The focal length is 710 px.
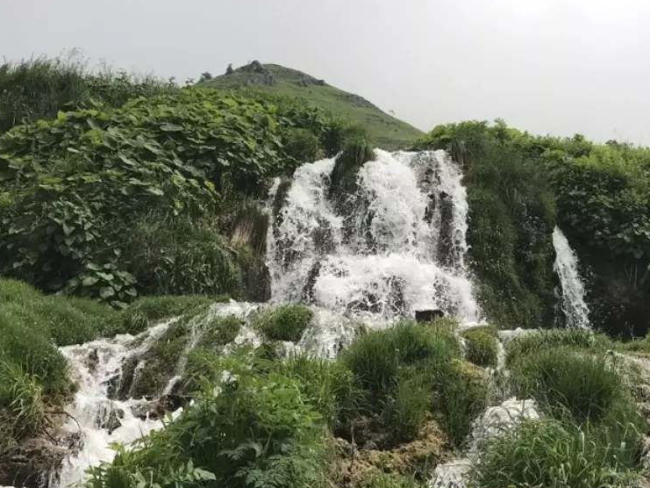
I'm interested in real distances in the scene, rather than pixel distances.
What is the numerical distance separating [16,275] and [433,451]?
300 inches

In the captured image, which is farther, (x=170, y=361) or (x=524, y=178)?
(x=524, y=178)

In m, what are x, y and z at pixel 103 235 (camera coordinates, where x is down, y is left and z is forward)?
(-0.11, 3.44, 11.41)

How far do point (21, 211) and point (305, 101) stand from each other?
27.4 ft

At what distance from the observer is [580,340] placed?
818 centimetres

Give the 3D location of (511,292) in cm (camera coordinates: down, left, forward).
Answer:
(88, -338, 1260)

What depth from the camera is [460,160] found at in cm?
1466

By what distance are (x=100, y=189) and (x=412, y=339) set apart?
6.91 m

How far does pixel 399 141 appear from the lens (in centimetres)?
2513

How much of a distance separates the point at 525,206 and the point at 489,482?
9.97m

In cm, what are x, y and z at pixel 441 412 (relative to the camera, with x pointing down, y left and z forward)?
(159, -110, 652)

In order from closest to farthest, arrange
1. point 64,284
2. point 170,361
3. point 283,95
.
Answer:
1. point 170,361
2. point 64,284
3. point 283,95

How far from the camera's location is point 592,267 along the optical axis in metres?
13.8

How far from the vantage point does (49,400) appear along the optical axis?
7.11 meters

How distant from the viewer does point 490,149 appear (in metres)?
14.6

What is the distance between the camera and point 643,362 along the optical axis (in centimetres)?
751

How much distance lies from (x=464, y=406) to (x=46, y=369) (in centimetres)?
426

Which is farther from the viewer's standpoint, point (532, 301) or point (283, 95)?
point (283, 95)

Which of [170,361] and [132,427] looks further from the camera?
[170,361]

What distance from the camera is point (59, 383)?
7371 mm

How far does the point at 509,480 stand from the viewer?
4.51 meters

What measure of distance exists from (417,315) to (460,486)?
5694mm

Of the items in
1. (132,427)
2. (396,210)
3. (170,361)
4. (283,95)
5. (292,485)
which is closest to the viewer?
(292,485)
